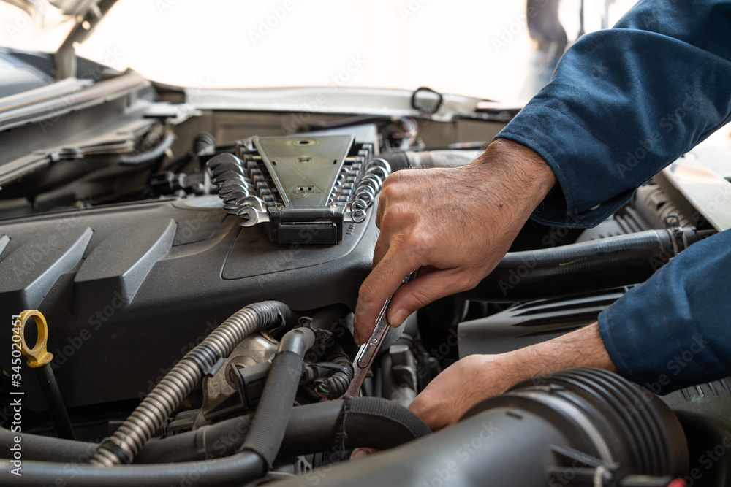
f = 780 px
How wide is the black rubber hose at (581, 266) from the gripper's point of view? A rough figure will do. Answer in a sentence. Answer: The breadth of the black rubber hose at (581, 266) is about 52 mm.
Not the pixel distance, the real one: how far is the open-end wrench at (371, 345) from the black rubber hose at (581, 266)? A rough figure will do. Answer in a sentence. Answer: The real-world distance between the open-end wrench at (371, 345) and the black rubber hose at (581, 266) is approximately 256 mm.
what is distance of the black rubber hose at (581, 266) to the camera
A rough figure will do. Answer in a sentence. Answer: Relative to the camera, the black rubber hose at (581, 266) sits at a depth of 843 mm.
